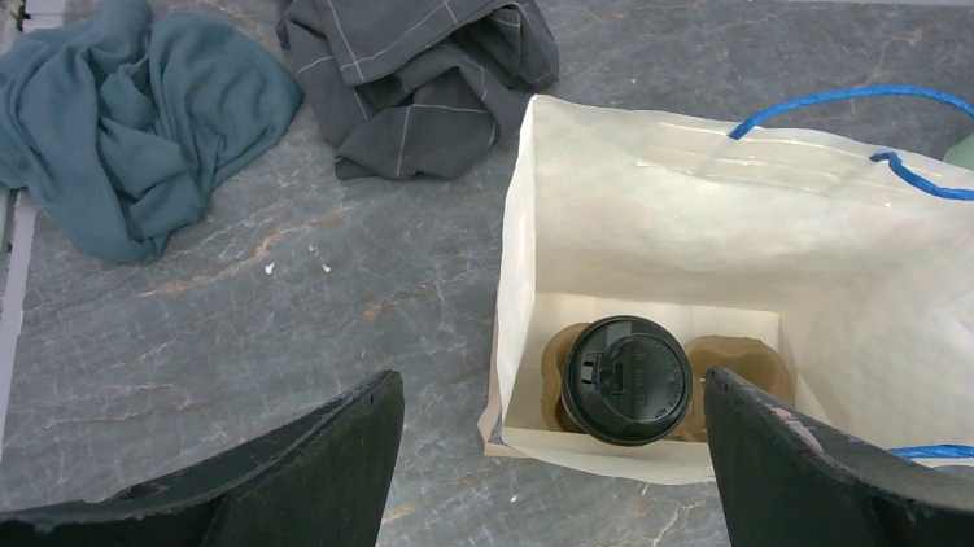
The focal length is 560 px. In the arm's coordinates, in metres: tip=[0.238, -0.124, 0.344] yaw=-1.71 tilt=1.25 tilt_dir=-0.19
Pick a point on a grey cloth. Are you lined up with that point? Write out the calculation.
Grey cloth: at (422, 70)
Going straight down, the gripper lands at: (488, 481)
Offset right in the image ≈ -0.075 m
Offset up in the image ≈ 0.338 m
Image right, in the arm's axes = (cos(yaw), sin(yaw)) = (cos(-1.71), sin(-1.71)) = (-0.139, -0.990)
Image up, in the arm's axes = (-sin(yaw), cos(yaw)) = (0.990, -0.139)
Move = offset right * image right + offset up * image up = -0.075 * (-0.139, -0.990) + 0.338 * (0.990, -0.139) = (0.345, 0.027) m
New position = tip + move = (0.238, -0.124) + (0.345, 0.027) = (0.583, -0.097) m
Length of the move = sqrt(0.345^2 + 0.027^2) = 0.346 m
Lined up (within 0.02 m)? 0.346 >= 0.02, so no
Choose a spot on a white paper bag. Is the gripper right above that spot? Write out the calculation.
White paper bag: at (761, 236)
Going straight down, the gripper lands at: (488, 481)
Offset right in the image ≈ 0.165 m
Offset up in the image ≈ 0.142 m
Image right, in the arm's axes = (cos(yaw), sin(yaw)) = (cos(-1.71), sin(-1.71)) = (-0.139, -0.990)
Image up, in the arm's axes = (-sin(yaw), cos(yaw)) = (0.990, -0.139)
Move = offset right * image right + offset up * image up = 0.165 * (-0.139, -0.990) + 0.142 * (0.990, -0.139) = (0.118, -0.183) m
New position = tip + move = (0.238, -0.124) + (0.118, -0.183) = (0.356, -0.307) m
Length of the move = sqrt(0.118^2 + (-0.183)^2) = 0.218 m
Lined up (within 0.02 m)? 0.218 >= 0.02, so no
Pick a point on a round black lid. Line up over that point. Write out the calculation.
Round black lid: at (628, 370)
Going straight down, the gripper lands at: (488, 481)
Offset right in the image ≈ 0.082 m
Offset up in the image ≈ 0.061 m
Image right, in the arm's axes = (cos(yaw), sin(yaw)) = (cos(-1.71), sin(-1.71)) = (-0.139, -0.990)
Image up, in the arm's axes = (-sin(yaw), cos(yaw)) = (0.990, -0.139)
Move = offset right * image right + offset up * image up = 0.082 * (-0.139, -0.990) + 0.061 * (0.990, -0.139) = (0.049, -0.090) m
New position = tip + move = (0.238, -0.124) + (0.049, -0.090) = (0.287, -0.214) m
Length of the move = sqrt(0.049^2 + (-0.090)^2) = 0.102 m
Already lined up (within 0.02 m)? 0.102 >= 0.02, so no
